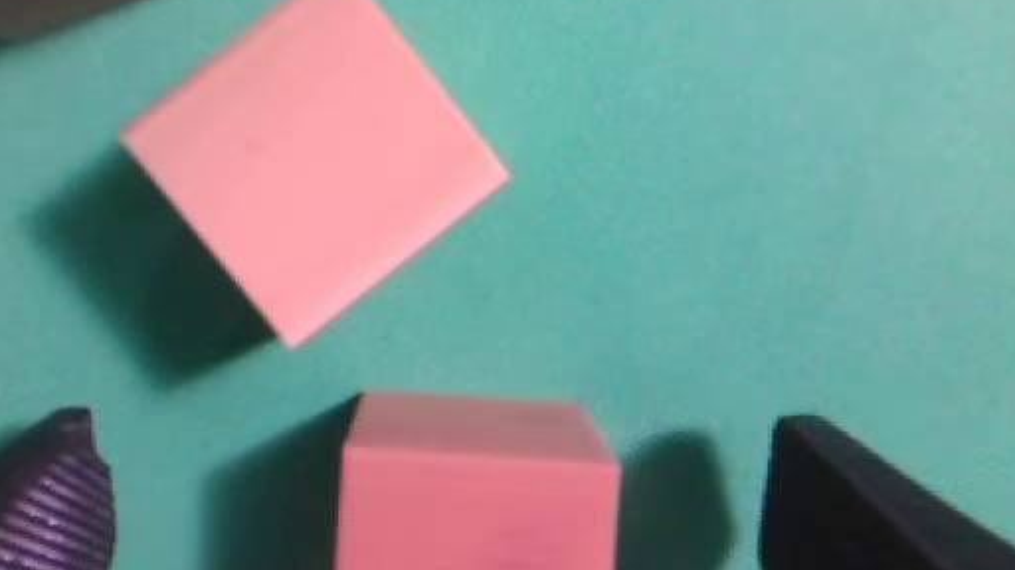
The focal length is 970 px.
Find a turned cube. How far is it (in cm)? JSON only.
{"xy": [313, 147], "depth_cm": 10.3}
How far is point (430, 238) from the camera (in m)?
0.103
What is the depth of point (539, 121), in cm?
13.2
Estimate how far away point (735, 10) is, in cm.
13.1
